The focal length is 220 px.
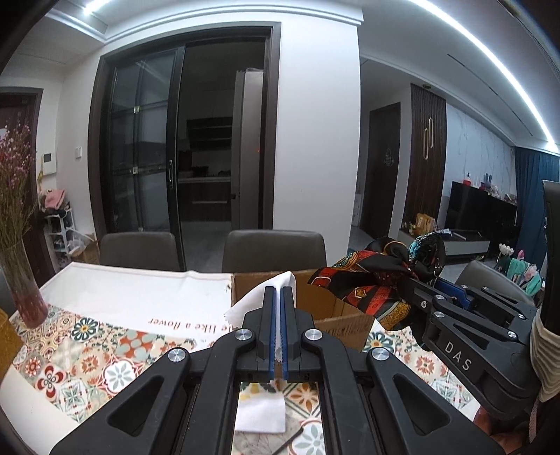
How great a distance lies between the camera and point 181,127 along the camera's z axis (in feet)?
9.859

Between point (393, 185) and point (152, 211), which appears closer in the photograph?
point (152, 211)

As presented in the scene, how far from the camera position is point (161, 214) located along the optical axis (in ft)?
5.076

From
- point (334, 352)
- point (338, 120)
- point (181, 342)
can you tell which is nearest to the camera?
point (334, 352)

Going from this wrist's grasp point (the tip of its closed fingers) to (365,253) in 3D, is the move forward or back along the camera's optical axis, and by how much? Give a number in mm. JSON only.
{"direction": "forward", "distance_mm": 34}

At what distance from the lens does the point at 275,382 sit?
334 millimetres

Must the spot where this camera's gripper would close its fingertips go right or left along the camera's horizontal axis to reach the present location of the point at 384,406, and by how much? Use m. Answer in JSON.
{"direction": "right", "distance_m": 0.031}

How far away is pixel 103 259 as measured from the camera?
0.669 m

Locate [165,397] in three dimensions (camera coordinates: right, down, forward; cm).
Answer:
(-3.1, 4.4, 4.1)

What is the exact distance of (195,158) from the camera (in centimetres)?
334.5

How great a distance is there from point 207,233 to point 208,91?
7.702ft

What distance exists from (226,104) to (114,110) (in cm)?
214.3

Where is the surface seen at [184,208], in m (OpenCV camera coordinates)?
(-1.532, -0.492, 3.300)

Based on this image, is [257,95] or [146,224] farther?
[146,224]

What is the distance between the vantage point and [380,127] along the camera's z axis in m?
2.788

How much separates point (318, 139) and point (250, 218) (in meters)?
0.792

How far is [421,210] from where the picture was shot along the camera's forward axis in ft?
7.787

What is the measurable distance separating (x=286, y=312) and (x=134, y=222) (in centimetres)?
189.9

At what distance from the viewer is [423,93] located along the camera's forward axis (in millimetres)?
1818

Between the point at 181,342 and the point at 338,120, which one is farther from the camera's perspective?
the point at 338,120

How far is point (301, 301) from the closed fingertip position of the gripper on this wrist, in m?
0.341

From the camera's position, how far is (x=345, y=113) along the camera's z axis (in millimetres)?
1268

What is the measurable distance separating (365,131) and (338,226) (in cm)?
265.0

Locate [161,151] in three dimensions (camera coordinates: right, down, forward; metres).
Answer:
(-0.879, -0.654, 1.362)

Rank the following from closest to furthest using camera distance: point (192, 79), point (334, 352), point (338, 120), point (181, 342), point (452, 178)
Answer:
point (334, 352), point (181, 342), point (338, 120), point (452, 178), point (192, 79)

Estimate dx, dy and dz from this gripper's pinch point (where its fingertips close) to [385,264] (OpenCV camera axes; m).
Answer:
(0.085, -0.014, 0.024)

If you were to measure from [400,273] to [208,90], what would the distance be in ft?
12.503
